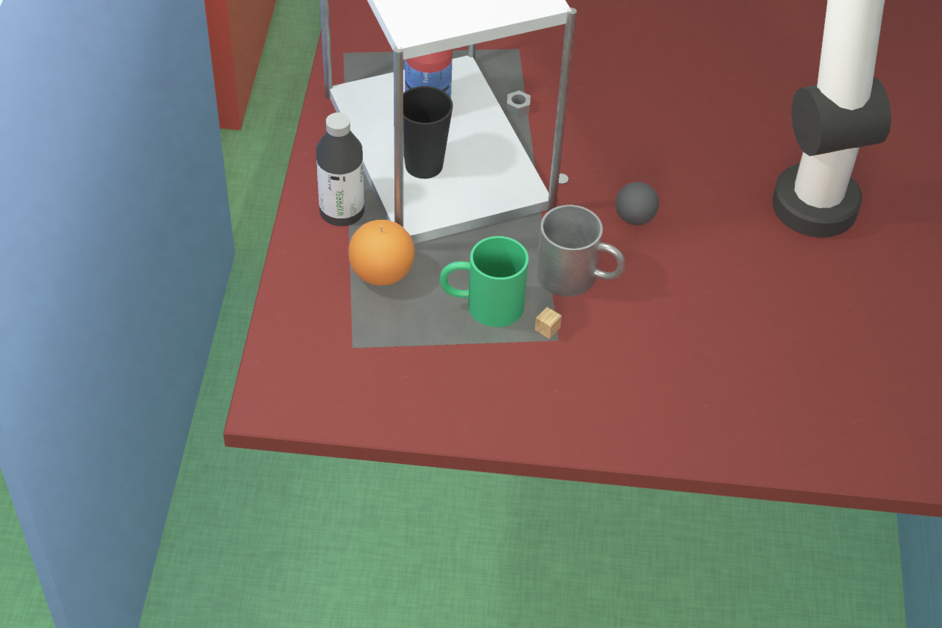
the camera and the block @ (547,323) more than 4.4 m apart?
No.
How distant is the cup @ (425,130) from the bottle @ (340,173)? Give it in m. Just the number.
0.12
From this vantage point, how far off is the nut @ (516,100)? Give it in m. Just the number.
2.25
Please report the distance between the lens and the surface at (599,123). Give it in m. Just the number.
2.23
